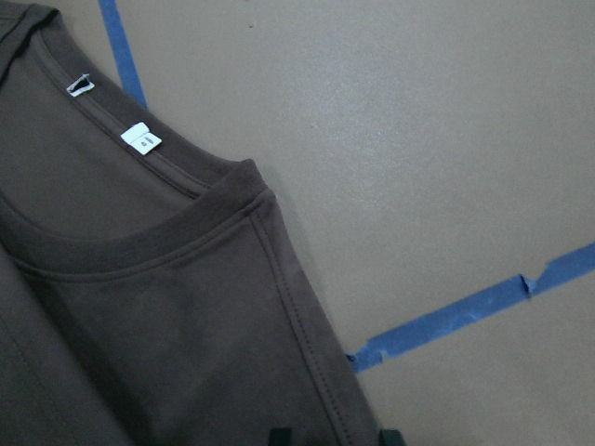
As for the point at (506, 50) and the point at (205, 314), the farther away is the point at (506, 50).
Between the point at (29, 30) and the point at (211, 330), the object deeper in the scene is the point at (29, 30).
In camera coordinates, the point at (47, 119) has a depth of 23.5 cm.
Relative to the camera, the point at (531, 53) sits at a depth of 21.7 cm.
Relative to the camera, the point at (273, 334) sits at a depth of 17.6 cm.
